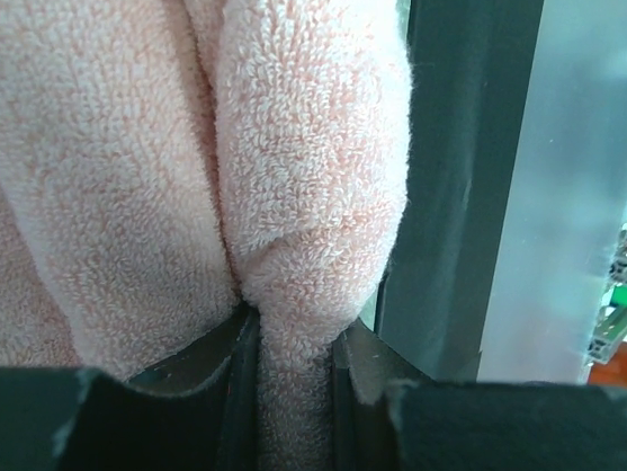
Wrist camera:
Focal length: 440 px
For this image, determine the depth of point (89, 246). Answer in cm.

9.6 cm

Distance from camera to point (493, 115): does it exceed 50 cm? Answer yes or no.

no

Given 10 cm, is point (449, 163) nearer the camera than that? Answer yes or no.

no

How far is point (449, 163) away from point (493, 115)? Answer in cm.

4.7 cm

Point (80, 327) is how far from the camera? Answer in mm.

105 mm

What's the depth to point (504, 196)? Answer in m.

0.284 m

